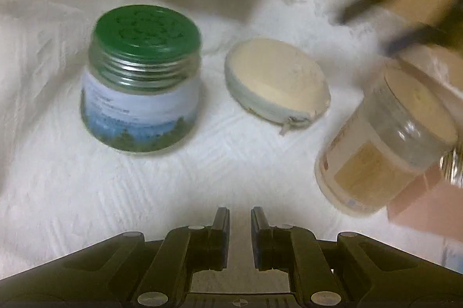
From the lens, the pink box at (450, 218) is about 20.6 cm away.
To fit around the round cream pouch at (277, 86), the fingers should spread 9.9 cm.
Relative to the camera, the white cloth at (21, 127) sits at a depth of 15.9 cm.
